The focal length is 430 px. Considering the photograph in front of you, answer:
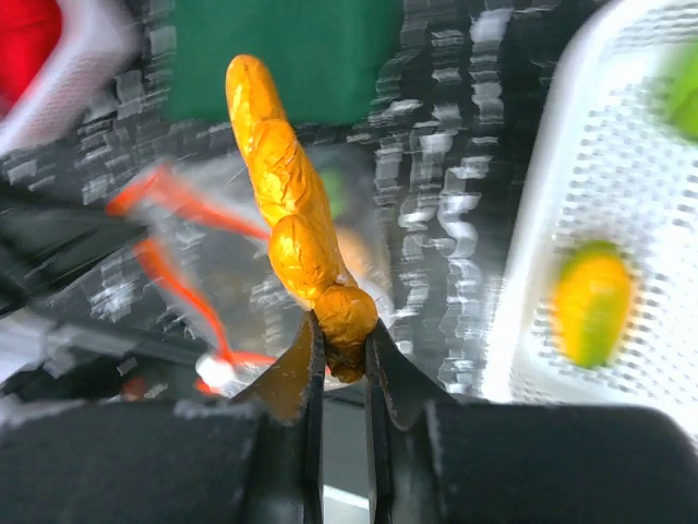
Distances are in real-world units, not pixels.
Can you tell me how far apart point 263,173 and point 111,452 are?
12.6 cm

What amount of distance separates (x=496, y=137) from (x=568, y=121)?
0.334 feet

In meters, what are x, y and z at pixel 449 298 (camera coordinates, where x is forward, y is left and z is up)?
(0.437, -0.099, -0.033)

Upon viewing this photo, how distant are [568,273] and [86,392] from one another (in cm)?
56.7

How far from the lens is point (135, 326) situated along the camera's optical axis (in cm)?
60.8

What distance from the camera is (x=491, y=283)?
1.376ft

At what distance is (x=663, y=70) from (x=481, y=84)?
140mm

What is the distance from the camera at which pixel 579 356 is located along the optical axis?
348mm

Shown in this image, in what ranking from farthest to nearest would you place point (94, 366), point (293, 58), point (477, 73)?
point (94, 366), point (293, 58), point (477, 73)

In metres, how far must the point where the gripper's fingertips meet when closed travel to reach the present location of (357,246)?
0.317

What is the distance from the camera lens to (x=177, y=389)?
0.593m

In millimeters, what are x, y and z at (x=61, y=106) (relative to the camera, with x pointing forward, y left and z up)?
(489, 338, 185)

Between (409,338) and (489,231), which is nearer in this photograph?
(489,231)

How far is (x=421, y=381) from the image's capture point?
89 mm

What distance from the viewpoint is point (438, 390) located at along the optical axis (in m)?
0.085

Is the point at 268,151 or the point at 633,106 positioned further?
the point at 633,106

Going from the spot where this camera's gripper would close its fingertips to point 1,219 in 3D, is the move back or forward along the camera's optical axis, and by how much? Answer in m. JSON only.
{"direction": "forward", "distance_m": 0.094}

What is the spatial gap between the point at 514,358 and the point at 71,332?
2.121 feet

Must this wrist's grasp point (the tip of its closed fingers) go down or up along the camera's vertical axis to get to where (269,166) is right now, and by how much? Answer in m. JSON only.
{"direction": "up", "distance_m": 0.054}

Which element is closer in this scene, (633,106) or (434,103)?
(633,106)

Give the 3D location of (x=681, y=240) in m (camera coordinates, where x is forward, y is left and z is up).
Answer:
(0.352, -0.274, 0.022)

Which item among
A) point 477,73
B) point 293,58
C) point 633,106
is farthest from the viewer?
point 293,58

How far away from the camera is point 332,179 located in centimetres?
45.9

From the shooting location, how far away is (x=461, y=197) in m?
0.414

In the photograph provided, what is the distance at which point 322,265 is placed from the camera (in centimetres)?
12.9

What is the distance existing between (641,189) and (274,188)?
345 millimetres

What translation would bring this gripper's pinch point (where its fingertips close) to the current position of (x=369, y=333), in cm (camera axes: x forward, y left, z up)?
(-2.7, -0.6, 0.0)
